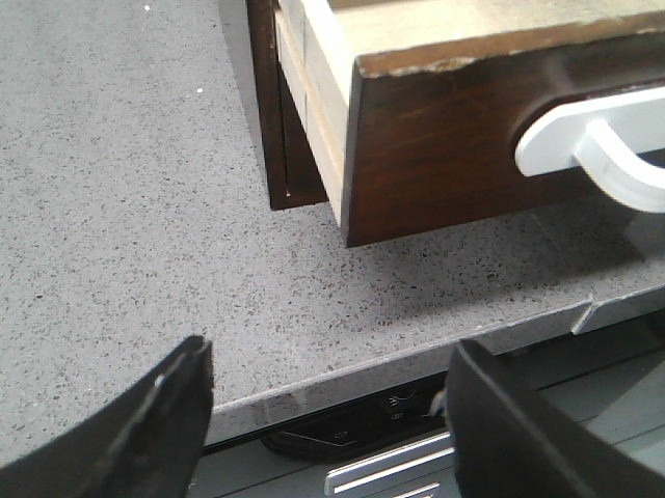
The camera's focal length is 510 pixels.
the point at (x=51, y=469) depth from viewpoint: 6.4 centimetres.
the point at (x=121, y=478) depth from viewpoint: 6.5 centimetres.
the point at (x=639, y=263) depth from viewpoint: 32.5 centimetres.
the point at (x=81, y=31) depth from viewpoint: 48.6 centimetres.
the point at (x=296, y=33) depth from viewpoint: 21.2 centimetres.
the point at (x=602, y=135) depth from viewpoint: 16.2 centimetres.
